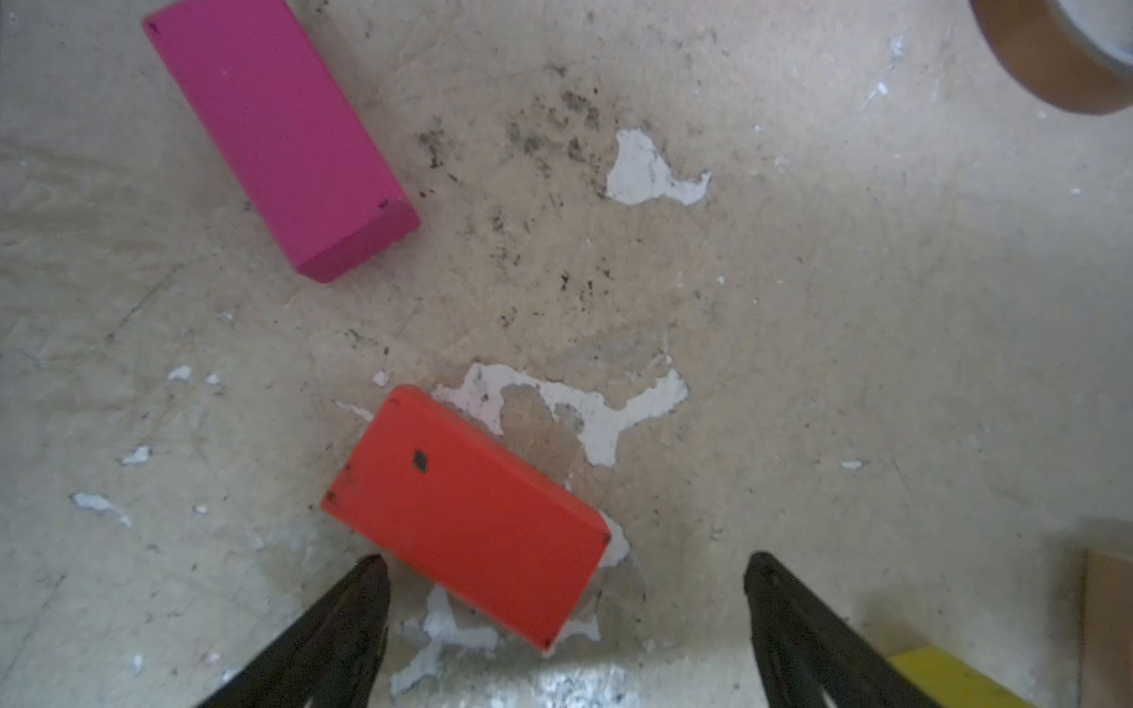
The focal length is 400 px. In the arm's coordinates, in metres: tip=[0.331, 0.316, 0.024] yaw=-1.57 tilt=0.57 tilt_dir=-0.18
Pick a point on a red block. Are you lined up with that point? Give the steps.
Red block: at (467, 515)
Where the gripper would land: (560, 580)
Offset right in the picture ≈ -0.021 m
Offset up in the picture ≈ 0.016 m
Picture right, in the arm's axes = (cos(yaw), sin(yaw)) = (cos(-1.57), sin(-1.57)) = (0.001, -1.000)
Picture up, in the arm's axes = (-sin(yaw), cos(yaw)) = (1.000, 0.001)
Move = offset right × picture right + offset up × picture up = -0.021 × (0.001, -1.000) + 0.016 × (1.000, 0.001) = (0.016, 0.021) m
Goal = tip + move = (0.331, 0.316) + (0.016, 0.021) = (0.347, 0.337) m
Length of the move = √(0.016² + 0.021²) = 0.026 m
Lined up (within 0.02 m)? 0.026 ≥ 0.02, so no
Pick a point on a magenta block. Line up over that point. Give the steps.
Magenta block: at (282, 134)
Where the gripper would land: (560, 580)
Offset right in the picture ≈ -0.062 m
Offset up in the picture ≈ 0.094 m
Picture right, in the arm's axes = (cos(yaw), sin(yaw)) = (cos(-1.57), sin(-1.57)) = (0.001, -1.000)
Picture up, in the arm's axes = (-sin(yaw), cos(yaw)) = (1.000, 0.001)
Move = offset right × picture right + offset up × picture up = -0.062 × (0.001, -1.000) + 0.094 × (1.000, 0.001) = (0.094, 0.062) m
Goal = tip + move = (0.331, 0.316) + (0.094, 0.062) = (0.425, 0.378) m
Length of the move = √(0.094² + 0.062²) = 0.113 m
Lined up already (within 0.02 m)? 0.113 ≥ 0.02, so no
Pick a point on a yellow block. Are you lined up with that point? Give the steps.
Yellow block: at (956, 680)
Where the gripper would land: (560, 580)
Offset right in the picture ≈ 0.106 m
Offset up in the picture ≈ -0.031 m
Picture right, in the arm's axes = (cos(yaw), sin(yaw)) = (cos(-1.57), sin(-1.57)) = (0.001, -1.000)
Picture up, in the arm's axes = (-sin(yaw), cos(yaw)) = (1.000, 0.001)
Move = offset right × picture right + offset up × picture up = 0.106 × (0.001, -1.000) + (-0.031) × (1.000, 0.001) = (-0.031, -0.106) m
Goal = tip + move = (0.331, 0.316) + (-0.031, -0.106) = (0.300, 0.210) m
Length of the move = √((-0.031)² + (-0.106)²) = 0.110 m
Lined up (within 0.02 m)? 0.110 ≥ 0.02, so no
